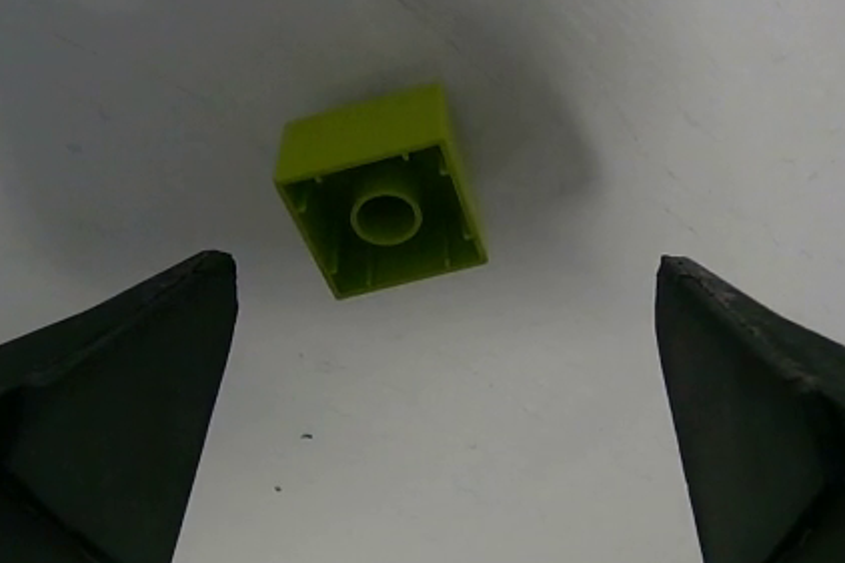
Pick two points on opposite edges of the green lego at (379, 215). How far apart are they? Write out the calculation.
Physical size ≈ 3.6 cm
Opposite edges: (350, 104), (398, 282)
Apparent size = √((398 − 350)² + (282 − 104)²) = 184 px
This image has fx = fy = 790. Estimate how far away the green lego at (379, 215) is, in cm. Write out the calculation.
Depth = focal length × physical size ÷ apparent size = 790 × 3.6 ÷ 184 = 15.5 cm
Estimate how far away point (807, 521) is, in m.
0.081
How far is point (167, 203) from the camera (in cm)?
16.6
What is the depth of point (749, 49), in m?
0.155
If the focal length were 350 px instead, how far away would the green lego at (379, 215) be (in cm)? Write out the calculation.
Depth = focal length × physical size ÷ apparent size = 350 × 3.6 ÷ 184 = 6.8 cm
